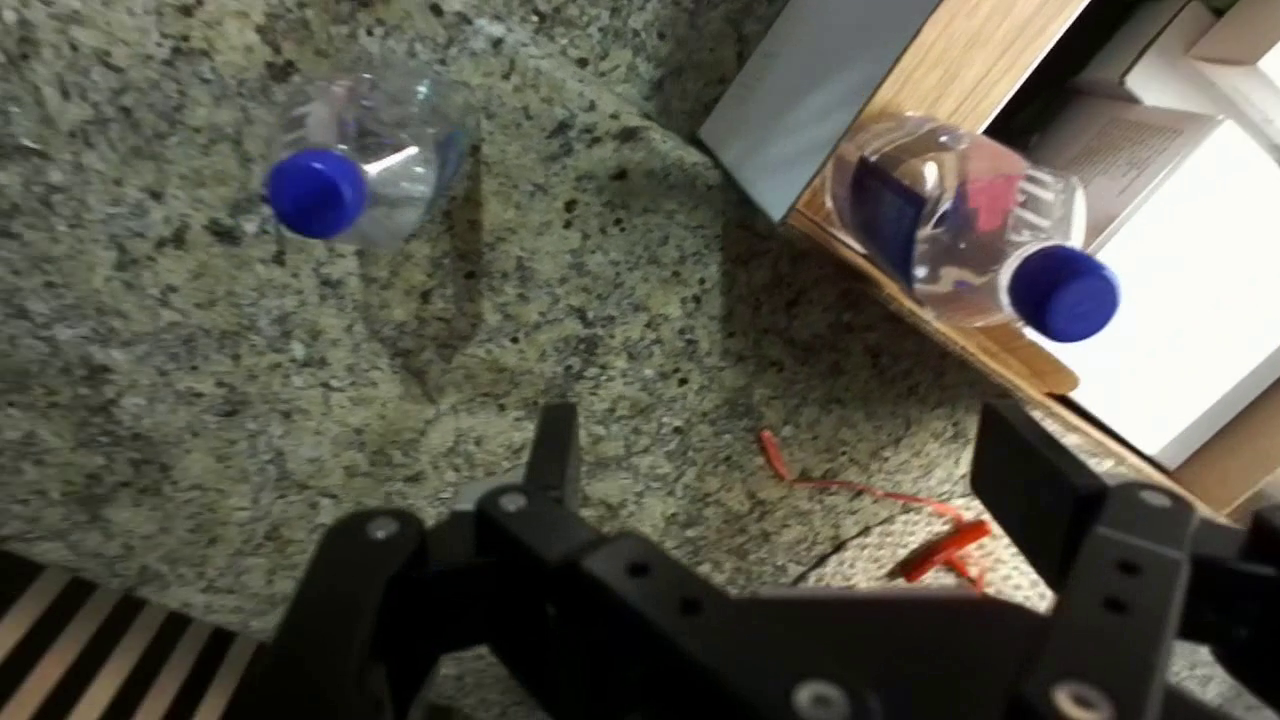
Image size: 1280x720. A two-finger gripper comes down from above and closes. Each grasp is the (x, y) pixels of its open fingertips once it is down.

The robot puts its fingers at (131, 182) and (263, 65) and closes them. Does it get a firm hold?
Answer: No

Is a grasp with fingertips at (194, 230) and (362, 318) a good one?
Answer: No

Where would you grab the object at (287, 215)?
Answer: [[278, 83], [411, 248]]

